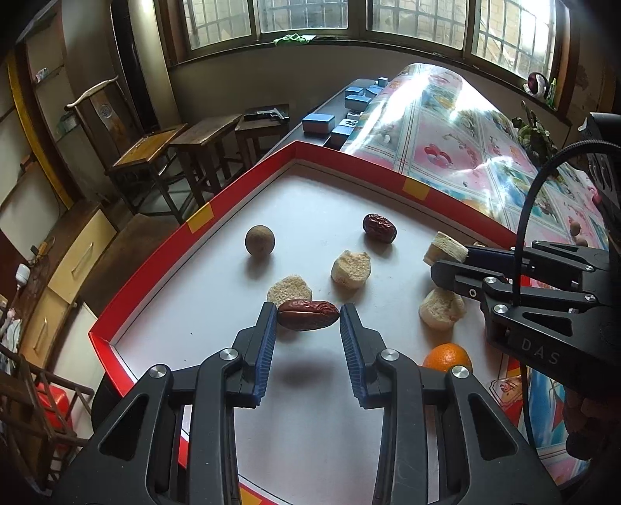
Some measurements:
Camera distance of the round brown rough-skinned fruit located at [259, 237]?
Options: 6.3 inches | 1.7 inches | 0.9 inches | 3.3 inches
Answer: 6.3 inches
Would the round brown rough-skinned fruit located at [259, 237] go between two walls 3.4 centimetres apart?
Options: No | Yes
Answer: Yes
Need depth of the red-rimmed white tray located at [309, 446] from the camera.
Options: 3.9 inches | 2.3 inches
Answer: 3.9 inches
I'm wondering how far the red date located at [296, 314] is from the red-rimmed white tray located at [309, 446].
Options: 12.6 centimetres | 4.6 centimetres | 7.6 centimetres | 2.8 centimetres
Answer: 7.6 centimetres
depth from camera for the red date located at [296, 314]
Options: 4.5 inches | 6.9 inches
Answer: 4.5 inches
